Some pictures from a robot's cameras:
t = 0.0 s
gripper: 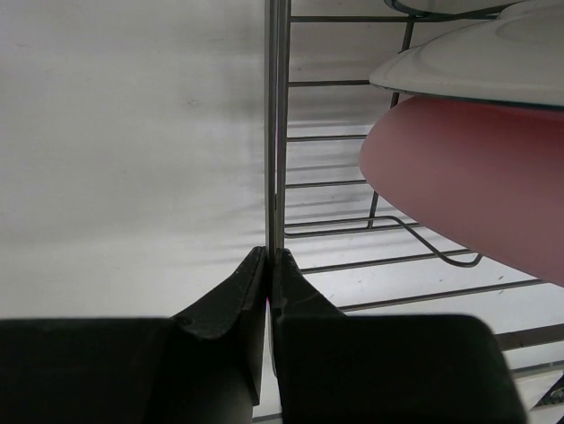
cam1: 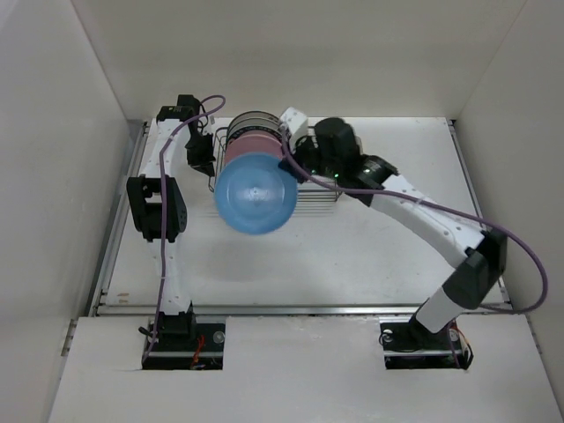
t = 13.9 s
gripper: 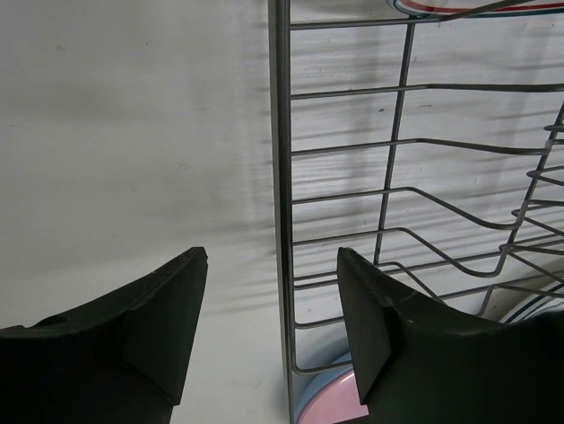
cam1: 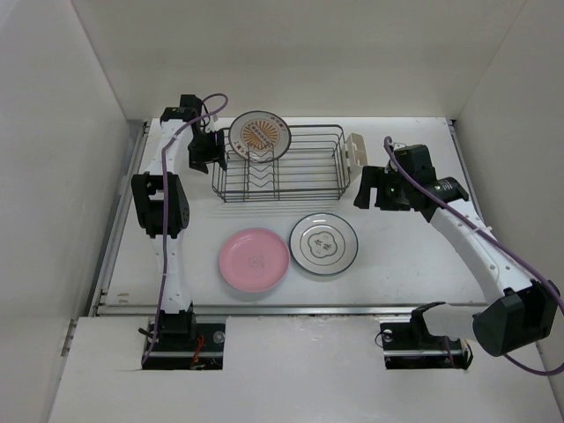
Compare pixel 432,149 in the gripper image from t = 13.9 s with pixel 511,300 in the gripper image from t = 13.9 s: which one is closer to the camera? pixel 432,149 in the gripper image from t = 13.9 s
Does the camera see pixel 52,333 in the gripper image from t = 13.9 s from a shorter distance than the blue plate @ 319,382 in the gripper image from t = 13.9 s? yes
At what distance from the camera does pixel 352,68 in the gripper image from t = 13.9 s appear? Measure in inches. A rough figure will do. 8 inches
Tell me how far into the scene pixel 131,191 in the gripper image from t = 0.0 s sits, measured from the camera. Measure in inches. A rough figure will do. 9 inches
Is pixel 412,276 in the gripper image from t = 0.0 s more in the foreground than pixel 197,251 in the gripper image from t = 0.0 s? no
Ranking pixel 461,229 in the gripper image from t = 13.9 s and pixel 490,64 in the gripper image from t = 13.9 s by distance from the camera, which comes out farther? pixel 461,229 in the gripper image from t = 13.9 s
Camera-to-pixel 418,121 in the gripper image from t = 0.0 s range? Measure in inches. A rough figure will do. 5 inches
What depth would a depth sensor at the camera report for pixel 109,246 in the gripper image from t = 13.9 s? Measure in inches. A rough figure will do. 9 inches
